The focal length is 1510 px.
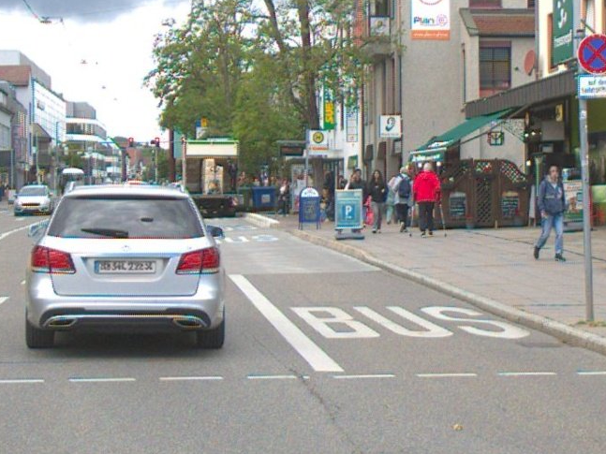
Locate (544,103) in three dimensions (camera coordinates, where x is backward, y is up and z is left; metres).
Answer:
(-46.25, 3.60, -7.40)

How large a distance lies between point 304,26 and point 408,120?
5.46 metres

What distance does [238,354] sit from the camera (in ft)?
44.9

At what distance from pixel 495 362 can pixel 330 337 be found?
2.60 meters

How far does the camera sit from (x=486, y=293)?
64.9 feet

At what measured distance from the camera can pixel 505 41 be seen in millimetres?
57660

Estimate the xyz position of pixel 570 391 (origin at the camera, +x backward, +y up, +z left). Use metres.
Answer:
(-11.25, -1.16, -1.99)

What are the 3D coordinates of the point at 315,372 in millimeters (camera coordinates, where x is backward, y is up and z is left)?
(-12166, -1111, -98)

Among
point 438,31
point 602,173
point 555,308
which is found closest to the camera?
point 555,308

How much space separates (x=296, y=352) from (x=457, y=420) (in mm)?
3895

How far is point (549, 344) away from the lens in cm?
1470

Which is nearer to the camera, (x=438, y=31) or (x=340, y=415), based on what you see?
(x=340, y=415)

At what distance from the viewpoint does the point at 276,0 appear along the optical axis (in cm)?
5967

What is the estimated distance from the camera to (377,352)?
13.8 metres

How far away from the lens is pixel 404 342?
14.7 m

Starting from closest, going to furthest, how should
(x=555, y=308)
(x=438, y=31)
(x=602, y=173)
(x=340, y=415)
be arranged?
1. (x=340, y=415)
2. (x=555, y=308)
3. (x=602, y=173)
4. (x=438, y=31)

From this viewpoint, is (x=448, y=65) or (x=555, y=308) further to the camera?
(x=448, y=65)

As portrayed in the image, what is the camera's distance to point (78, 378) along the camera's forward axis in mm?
11652

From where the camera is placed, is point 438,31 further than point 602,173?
Yes

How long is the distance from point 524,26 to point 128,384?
1912 inches

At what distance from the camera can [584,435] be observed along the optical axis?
30.2ft

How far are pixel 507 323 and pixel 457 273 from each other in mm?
6581

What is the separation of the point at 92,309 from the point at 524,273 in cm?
1146
